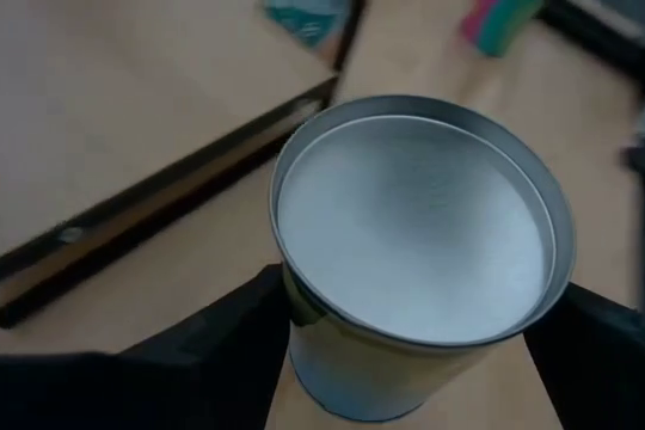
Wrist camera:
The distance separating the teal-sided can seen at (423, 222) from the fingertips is 29 millimeters.
